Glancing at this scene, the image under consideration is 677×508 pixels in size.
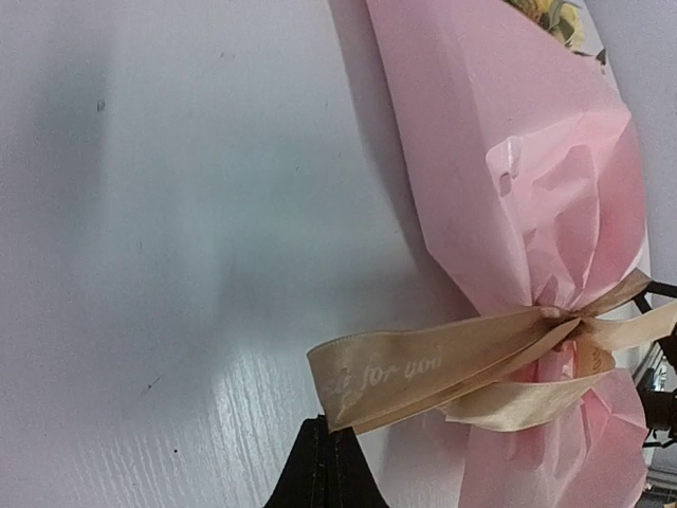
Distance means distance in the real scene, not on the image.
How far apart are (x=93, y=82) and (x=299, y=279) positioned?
0.130 meters

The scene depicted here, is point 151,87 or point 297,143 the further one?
point 297,143

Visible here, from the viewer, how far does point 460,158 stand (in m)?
0.149

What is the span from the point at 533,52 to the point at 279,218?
13.5 cm

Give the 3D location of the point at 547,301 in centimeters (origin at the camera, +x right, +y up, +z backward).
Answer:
(10.1, -2.5, -14.4)

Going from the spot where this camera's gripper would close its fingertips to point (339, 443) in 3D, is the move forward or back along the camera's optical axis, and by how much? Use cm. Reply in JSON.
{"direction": "back", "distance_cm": 1.8}

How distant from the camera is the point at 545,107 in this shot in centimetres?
12.5

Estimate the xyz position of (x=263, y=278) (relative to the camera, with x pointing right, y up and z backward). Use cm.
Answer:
(-2.8, -1.4, -15.4)

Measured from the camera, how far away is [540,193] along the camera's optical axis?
139 millimetres

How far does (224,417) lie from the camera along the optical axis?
14.0cm

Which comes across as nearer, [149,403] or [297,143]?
[149,403]

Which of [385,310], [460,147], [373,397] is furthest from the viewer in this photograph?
[385,310]

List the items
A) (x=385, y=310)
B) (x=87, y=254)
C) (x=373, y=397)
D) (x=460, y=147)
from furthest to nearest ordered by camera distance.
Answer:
1. (x=385, y=310)
2. (x=460, y=147)
3. (x=87, y=254)
4. (x=373, y=397)

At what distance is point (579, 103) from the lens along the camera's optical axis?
121 mm

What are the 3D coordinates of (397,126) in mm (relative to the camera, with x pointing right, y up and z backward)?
(39, 69, -197)

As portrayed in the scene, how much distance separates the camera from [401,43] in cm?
16.0

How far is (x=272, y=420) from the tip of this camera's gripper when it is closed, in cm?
6.8

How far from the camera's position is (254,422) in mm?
146

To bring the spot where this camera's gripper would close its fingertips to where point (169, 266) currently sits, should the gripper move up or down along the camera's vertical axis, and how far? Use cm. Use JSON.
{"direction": "up", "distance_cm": 4.4}

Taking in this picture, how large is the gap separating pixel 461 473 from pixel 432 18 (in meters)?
0.276

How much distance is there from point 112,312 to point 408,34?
0.183 metres

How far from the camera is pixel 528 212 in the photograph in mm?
142

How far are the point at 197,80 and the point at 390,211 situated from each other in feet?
0.385

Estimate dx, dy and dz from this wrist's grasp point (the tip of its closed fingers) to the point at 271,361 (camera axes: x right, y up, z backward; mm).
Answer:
(-26, 1, -59)

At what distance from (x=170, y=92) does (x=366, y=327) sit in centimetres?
14.5

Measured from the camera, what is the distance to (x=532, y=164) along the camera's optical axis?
13.5cm

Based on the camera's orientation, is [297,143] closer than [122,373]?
No
